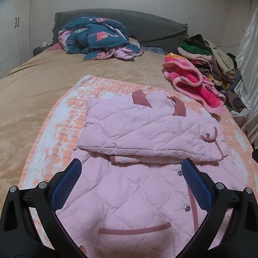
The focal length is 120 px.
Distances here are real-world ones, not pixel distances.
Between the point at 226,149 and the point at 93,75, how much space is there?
0.705 m

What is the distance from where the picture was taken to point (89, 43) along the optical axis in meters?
0.821

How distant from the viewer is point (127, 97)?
1.498 ft

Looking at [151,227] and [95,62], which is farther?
[95,62]

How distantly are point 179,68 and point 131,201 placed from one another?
2.637 ft

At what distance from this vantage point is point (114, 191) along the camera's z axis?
22.8cm

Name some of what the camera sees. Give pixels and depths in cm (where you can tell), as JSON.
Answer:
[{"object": "peach checked blanket", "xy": [65, 123], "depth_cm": 36.4}, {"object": "bed", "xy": [21, 95]}, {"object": "pink quilted jacket", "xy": [142, 159], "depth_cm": 27.6}]

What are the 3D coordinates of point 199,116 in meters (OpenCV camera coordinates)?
(0.305, -0.052, 0.461)

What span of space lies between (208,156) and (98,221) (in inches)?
12.56

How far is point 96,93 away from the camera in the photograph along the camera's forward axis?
50.4 centimetres

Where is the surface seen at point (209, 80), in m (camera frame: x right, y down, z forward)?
(0.579, -0.349, 0.687)

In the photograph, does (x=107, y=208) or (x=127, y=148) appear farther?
(x=127, y=148)

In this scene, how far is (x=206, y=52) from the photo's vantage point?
120.0cm

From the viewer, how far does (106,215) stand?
19.0cm

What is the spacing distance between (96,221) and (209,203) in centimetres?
21.0

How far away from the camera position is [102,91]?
0.523 metres

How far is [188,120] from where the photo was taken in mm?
359

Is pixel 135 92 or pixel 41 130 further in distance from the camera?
pixel 135 92
